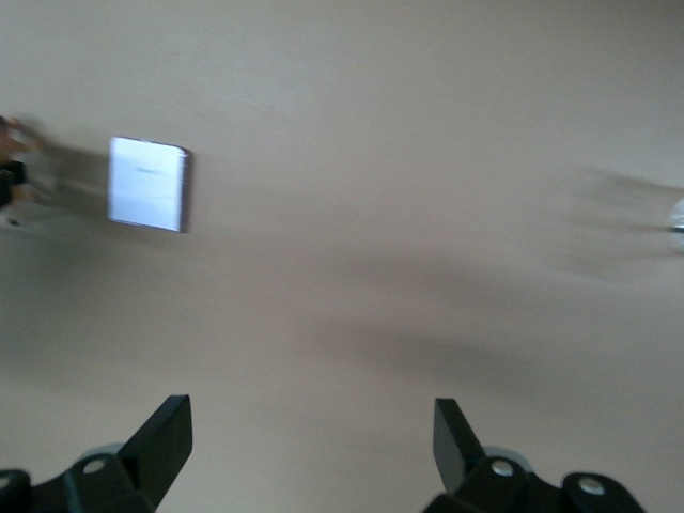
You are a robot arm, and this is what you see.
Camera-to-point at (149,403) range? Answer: 48.3cm.
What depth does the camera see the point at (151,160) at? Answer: Roughly 40.8cm.
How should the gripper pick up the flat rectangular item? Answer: Gently by its edges, without pressing the face
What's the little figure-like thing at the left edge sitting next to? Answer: It's next to a flat, pale bluish rectangle that looks like a phone.
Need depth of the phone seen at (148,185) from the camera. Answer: 41.3cm.
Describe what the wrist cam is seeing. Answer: A plain beige-grey surface with a flat, pale bluish rectangular object and a small figure-like item on the left, a shiny clear or silvery thing cut off at the right edge, and two black gripper fingers at the bottom.
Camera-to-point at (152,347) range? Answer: It's 46.7cm away.
